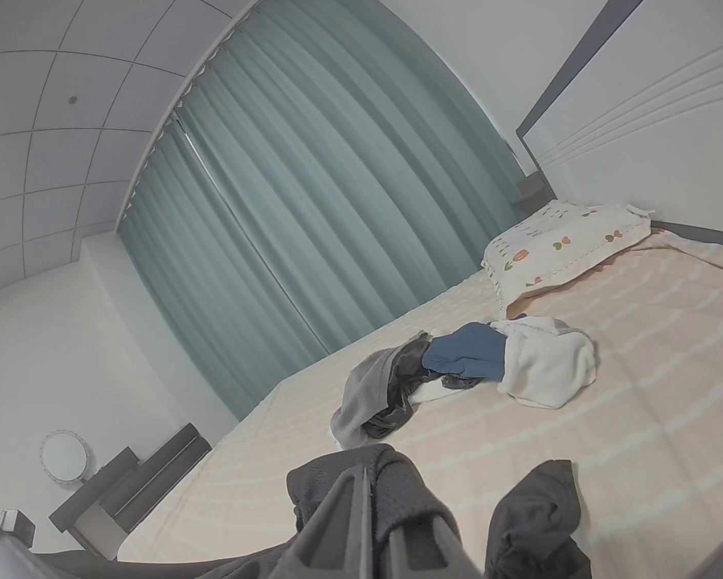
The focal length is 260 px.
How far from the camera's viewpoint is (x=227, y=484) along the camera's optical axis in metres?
0.65

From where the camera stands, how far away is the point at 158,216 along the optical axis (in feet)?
7.20

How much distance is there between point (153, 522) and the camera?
0.63 m

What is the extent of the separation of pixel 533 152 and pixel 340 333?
156.2 centimetres

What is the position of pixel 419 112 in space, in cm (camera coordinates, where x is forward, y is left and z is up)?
(137.0, -32.2, 101.4)

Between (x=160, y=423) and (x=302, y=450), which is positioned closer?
(x=302, y=450)

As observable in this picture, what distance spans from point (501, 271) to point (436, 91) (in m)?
1.24

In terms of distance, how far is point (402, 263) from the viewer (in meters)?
1.61

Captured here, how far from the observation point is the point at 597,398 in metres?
0.24

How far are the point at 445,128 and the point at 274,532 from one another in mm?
1790

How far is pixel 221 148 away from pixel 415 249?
1.63m

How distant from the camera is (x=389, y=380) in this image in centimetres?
50.4

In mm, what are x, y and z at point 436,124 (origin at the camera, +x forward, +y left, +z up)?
(1359, -411, 937)

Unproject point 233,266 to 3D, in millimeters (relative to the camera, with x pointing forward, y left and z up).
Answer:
(2031, 1027, 205)

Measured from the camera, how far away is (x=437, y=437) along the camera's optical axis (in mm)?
375

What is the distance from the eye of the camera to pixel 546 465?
0.19 metres

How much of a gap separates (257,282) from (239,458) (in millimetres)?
1408

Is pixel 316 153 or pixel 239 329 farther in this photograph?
pixel 239 329

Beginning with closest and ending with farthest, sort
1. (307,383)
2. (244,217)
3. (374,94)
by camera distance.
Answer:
1. (307,383)
2. (374,94)
3. (244,217)

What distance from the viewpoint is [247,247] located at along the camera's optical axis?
194.1 cm

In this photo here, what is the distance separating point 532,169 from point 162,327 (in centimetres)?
343.2

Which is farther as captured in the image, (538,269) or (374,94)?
(374,94)

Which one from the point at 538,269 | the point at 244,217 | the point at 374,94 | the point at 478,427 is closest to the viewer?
the point at 478,427
